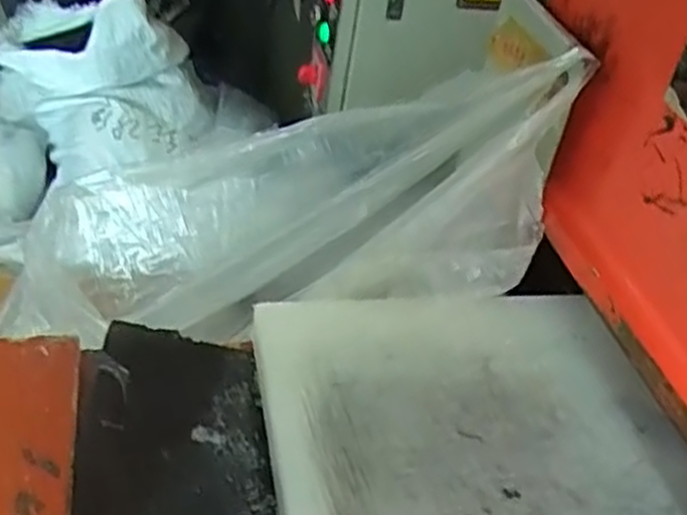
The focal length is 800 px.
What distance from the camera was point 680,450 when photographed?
0.593 meters

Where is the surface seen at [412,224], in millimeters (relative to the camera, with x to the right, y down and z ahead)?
(60, -28, 695)

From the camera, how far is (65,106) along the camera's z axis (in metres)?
1.274

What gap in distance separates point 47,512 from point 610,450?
38.8 cm

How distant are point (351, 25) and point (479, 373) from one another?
2.221ft

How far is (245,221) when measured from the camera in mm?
881

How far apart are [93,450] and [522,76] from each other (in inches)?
17.30

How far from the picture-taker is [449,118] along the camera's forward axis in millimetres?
705

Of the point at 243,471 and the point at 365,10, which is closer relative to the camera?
the point at 243,471

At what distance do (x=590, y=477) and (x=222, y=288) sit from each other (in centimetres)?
38.4

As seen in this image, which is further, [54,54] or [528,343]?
[54,54]

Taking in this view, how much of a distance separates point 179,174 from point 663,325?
1.567ft

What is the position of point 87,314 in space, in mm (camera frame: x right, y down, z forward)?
(-256, 57, 806)

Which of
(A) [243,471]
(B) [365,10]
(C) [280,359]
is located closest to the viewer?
(A) [243,471]

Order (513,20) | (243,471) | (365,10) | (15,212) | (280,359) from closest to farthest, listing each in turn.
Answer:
(243,471)
(280,359)
(513,20)
(365,10)
(15,212)

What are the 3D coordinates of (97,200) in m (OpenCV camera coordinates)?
(-0.255, -0.059, 0.836)

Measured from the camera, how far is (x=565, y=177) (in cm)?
70.5

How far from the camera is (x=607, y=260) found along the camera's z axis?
647 millimetres

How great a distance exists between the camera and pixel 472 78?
0.706 meters

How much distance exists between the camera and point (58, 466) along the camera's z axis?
0.526 m

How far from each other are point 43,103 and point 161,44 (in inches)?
8.14

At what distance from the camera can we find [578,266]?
669 mm

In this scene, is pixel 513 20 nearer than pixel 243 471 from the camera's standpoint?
No
